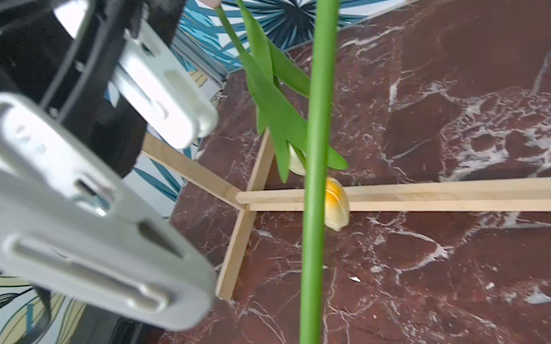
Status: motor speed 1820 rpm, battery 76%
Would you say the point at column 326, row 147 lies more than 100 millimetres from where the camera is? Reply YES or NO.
NO.
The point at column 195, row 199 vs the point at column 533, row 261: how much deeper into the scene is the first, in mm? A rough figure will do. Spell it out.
Four hundred thirty-eight millimetres.
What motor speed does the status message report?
1820 rpm
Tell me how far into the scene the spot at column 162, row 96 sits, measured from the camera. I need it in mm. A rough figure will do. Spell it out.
One hundred twenty-five millimetres.
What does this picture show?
A robot gripper with pale fingers is near a green stem, with green leaves, a yellow and white bud-like object and joined light wooden strips against a reddish-brown marbled surface.
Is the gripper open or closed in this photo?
It looks open.
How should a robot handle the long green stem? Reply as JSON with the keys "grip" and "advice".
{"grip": "gentle", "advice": "Close the fingers lightly around the stem and move slowly so it does not bend or get crushed."}
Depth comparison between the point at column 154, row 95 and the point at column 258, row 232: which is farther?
The point at column 258, row 232.
